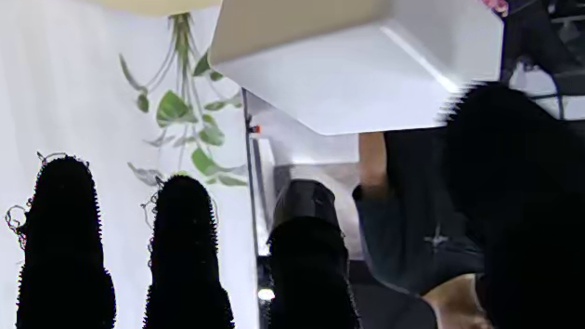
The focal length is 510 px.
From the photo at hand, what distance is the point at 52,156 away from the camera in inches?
26.12

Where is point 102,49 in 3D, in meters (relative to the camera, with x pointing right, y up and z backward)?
(-0.326, 0.197, -0.821)

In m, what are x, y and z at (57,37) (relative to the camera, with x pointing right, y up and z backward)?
(-0.357, 0.192, -0.708)

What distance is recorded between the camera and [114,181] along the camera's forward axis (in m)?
0.81

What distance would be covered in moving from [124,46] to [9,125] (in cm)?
35.0

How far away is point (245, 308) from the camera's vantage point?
1.23 meters

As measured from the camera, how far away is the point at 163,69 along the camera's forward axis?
1011 mm

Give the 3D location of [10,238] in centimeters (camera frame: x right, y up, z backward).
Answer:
(-34.2, -9.3, -57.7)

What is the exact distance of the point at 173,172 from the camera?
1038mm

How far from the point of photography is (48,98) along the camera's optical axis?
67.1cm

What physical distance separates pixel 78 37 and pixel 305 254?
76.0 cm

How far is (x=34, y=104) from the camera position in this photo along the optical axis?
64.4 centimetres

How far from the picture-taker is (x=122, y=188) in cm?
82.6

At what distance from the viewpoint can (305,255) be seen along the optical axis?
12.2 cm
